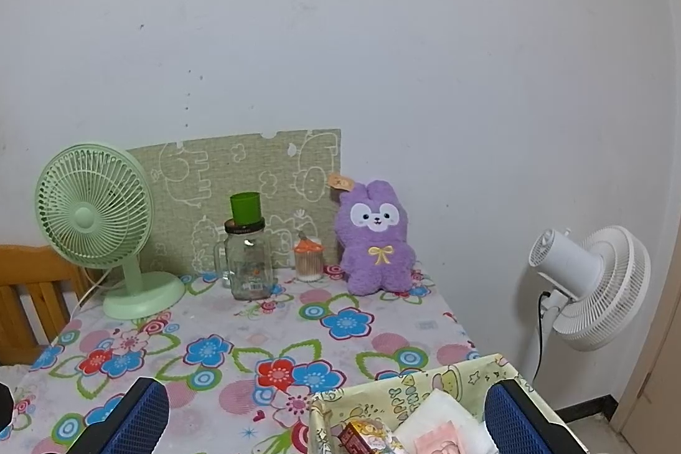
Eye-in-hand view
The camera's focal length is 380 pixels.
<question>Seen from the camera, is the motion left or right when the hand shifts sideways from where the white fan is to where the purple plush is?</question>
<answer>left</answer>
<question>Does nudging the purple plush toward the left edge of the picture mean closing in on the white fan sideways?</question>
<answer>no</answer>
